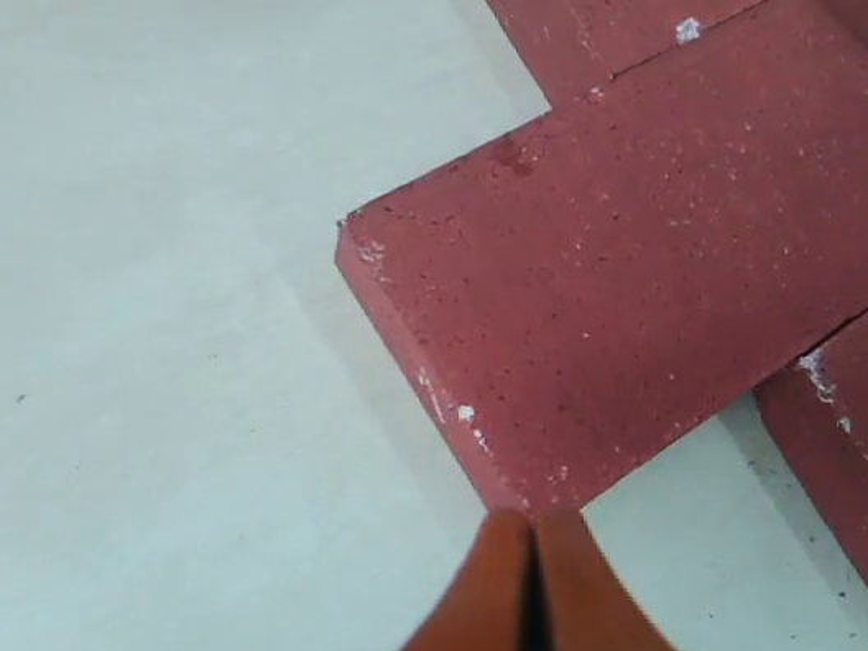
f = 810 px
If the end effector travels 50 cm straight along where it's pointed, does it stop short of the long brick at <571, 41>? True or false? False.
Is the long brick at <571, 41> on the gripper's right or left side? right
What vertical offset, in the gripper frame, lies between the long brick at <571, 41> and the gripper's approach axis? I need it in cm. Roughly is fine. 8 up
